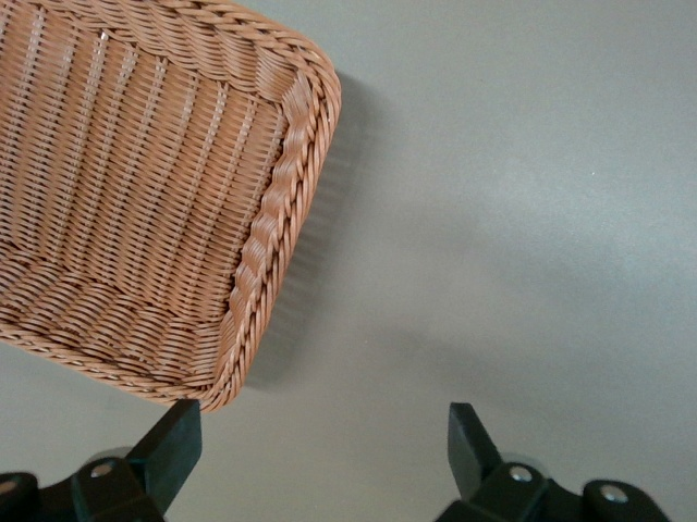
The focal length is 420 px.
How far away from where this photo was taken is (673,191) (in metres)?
0.29

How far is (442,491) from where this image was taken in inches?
14.27

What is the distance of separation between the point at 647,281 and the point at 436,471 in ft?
0.74

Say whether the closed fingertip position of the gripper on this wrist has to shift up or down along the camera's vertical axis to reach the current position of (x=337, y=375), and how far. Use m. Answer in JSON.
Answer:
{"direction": "down", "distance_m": 0.026}

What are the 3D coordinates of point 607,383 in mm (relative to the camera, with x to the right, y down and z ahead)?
(202, 93, 331)

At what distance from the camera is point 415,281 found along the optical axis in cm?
31.7

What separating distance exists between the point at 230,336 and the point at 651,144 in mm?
318

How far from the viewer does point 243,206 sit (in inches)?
11.77

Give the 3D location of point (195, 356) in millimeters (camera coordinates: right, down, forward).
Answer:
(-114, 66, 305)

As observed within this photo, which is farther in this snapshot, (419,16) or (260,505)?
(260,505)

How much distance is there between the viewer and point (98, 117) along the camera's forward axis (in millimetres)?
291

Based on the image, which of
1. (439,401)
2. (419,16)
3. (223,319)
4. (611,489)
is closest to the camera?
(611,489)

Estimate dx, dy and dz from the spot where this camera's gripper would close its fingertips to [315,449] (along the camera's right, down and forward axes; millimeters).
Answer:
(-21, 95, 193)

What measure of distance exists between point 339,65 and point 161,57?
11.8 centimetres

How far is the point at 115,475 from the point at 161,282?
0.23 m

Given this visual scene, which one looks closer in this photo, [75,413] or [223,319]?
[223,319]

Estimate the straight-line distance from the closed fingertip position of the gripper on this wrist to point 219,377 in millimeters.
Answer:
133

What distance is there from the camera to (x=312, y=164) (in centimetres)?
23.4

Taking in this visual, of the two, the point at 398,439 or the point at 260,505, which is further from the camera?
the point at 260,505

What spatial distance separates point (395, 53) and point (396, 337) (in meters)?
0.20

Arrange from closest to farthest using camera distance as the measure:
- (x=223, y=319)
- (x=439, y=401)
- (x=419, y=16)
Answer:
(x=419, y=16), (x=223, y=319), (x=439, y=401)

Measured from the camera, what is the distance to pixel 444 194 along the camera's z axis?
0.983 feet

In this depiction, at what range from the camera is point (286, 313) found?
32.7 cm

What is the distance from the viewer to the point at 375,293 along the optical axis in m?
0.32

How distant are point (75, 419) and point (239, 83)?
1.030 feet

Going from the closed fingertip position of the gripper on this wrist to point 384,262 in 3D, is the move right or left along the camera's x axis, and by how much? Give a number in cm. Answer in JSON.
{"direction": "right", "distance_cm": 3.5}

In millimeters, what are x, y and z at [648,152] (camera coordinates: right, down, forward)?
(204, -78, 287)
